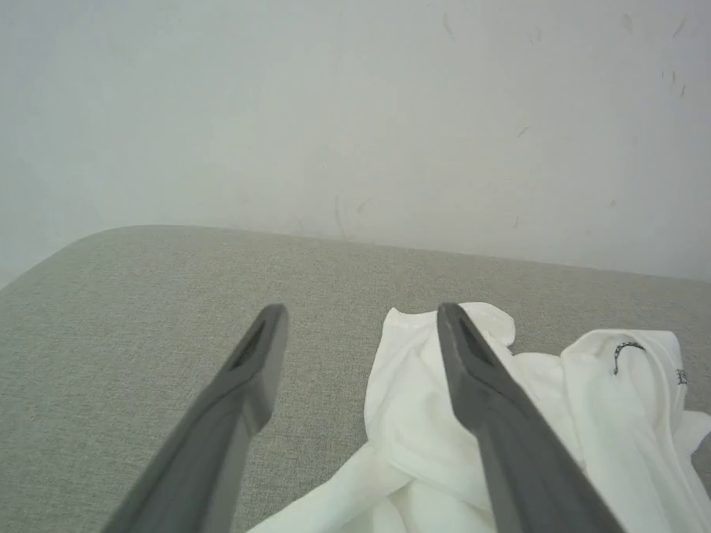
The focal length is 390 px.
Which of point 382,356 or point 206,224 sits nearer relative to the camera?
point 382,356

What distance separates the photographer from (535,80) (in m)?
0.45

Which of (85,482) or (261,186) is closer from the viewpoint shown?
(85,482)

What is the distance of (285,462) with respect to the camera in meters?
0.21

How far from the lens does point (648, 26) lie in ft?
1.34

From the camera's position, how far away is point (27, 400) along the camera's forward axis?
23.8cm

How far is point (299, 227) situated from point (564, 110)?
0.40 metres

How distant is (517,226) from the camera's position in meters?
0.56

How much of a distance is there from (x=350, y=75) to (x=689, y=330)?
45.2 centimetres

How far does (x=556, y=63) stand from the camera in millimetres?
441

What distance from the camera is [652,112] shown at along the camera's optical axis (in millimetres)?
455

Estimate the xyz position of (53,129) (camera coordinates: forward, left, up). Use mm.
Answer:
(564, 438, 198)

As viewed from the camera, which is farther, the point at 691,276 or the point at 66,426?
the point at 691,276

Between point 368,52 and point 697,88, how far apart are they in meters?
0.41

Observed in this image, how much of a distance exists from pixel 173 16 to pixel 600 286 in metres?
0.58

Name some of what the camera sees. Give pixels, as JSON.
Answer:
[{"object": "garment", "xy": [582, 425]}]

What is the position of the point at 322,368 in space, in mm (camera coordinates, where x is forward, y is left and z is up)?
(261, 22, -68)

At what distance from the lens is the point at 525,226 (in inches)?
22.03
